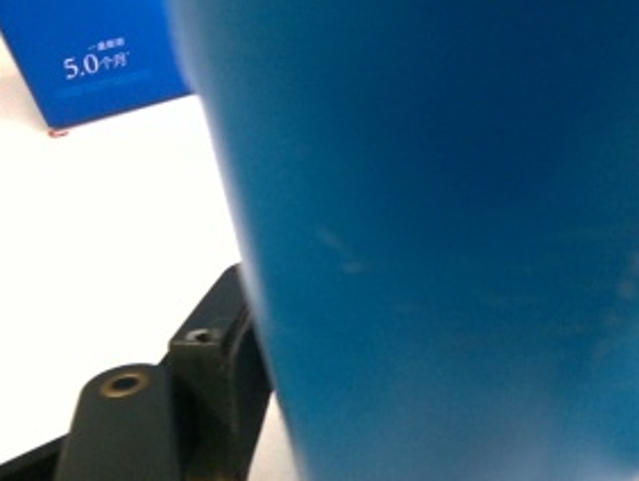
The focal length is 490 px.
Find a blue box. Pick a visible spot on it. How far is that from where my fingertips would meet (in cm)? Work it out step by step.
Where the fingertips would meet: at (405, 291), depth: about 11.2 cm
Blue box: at (84, 37), depth: about 25.3 cm
Ahead = object depth - fingertip depth = 25.3 - 11.2 = 14.1 cm
Right of the fingertips: about -15.4 cm
Down from the fingertips: about -12.3 cm
Distance = sqrt(ahead^2 + right^2 + down^2) = sqrt(14.1^2 + (-15.4)^2 + (-12.3)^2) = 24.2 cm
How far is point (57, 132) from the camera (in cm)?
27.1
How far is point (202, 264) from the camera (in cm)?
19.8
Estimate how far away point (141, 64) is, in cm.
27.5
